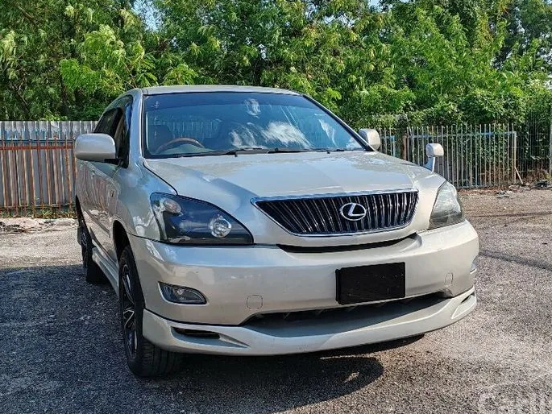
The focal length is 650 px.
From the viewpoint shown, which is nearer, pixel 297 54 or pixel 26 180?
pixel 26 180

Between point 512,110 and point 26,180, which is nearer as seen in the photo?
point 26,180

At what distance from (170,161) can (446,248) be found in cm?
171

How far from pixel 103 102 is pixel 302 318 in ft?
49.1

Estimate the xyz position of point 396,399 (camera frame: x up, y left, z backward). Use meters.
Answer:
(-1.00, -0.62, -3.33)

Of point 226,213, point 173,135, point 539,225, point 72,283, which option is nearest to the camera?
point 226,213

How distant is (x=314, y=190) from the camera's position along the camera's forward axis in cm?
327

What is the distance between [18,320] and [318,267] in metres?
3.04

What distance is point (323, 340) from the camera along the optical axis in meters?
3.09

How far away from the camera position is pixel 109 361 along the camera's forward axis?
4069mm

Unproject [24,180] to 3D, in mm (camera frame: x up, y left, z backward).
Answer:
(525, 4912, -12911)

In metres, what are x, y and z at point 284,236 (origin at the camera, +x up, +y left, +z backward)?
(-0.14, -0.04, -3.15)

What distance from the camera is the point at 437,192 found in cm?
363

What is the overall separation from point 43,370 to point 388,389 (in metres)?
2.05

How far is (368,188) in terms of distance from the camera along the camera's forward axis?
336cm

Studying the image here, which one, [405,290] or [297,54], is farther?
[297,54]

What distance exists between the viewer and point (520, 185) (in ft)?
52.9

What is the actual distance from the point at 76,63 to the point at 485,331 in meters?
12.5

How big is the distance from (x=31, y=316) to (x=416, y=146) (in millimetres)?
11729

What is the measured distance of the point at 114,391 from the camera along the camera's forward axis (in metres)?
3.57

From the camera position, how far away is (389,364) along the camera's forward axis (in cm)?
384

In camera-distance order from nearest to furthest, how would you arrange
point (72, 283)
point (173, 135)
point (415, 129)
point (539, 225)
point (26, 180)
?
point (173, 135), point (72, 283), point (539, 225), point (26, 180), point (415, 129)

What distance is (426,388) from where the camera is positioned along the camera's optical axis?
11.4ft
